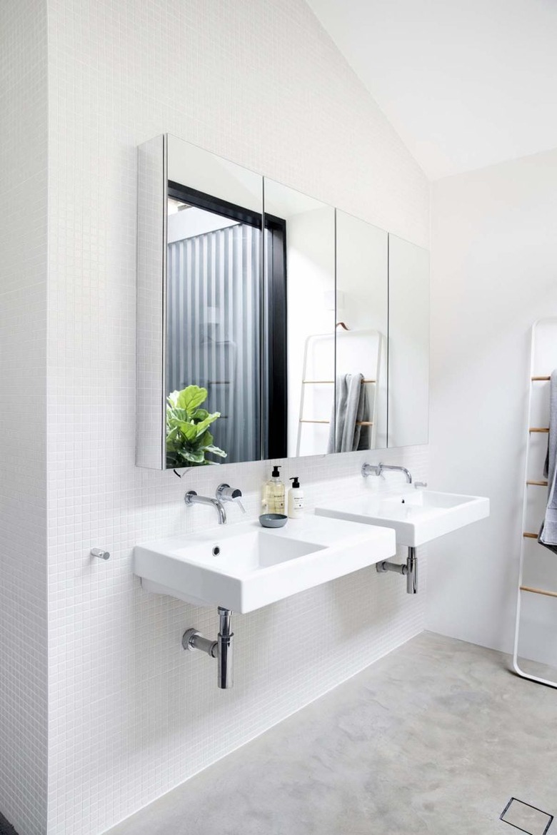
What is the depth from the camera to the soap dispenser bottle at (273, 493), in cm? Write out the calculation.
Edge pixels: (274, 466), (273, 514)
Physical size across the line of sight ≈ 19.1 cm
Apparent size = √((274 − 273)² + (514 − 466)²) = 48 px
Focal length ≈ 580 px
Distance = focal length × physical size ÷ apparent size = 580 × 19.1 ÷ 48 = 230.8 cm
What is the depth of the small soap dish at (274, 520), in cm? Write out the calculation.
Edge pixels: (258, 520), (287, 520)
Physical size across the line of sight ≈ 10.7 cm
Apparent size = 287 − 258 = 29 px
Distance = focal length × physical size ÷ apparent size = 580 × 10.7 ÷ 29 = 214.0 cm
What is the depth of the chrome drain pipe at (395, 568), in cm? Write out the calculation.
Edge pixels: (409, 547), (409, 594)
Physical size across the line of sight ≈ 22.7 cm
Apparent size = 594 − 547 = 47 px
Distance = focal length × physical size ÷ apparent size = 580 × 22.7 ÷ 47 = 280.1 cm
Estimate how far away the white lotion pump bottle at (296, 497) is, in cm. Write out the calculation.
Edge pixels: (295, 476), (295, 518)
Physical size across the line of sight ≈ 16.7 cm
Apparent size = 518 − 476 = 42 px
Distance = focal length × physical size ÷ apparent size = 580 × 16.7 ÷ 42 = 230.6 cm
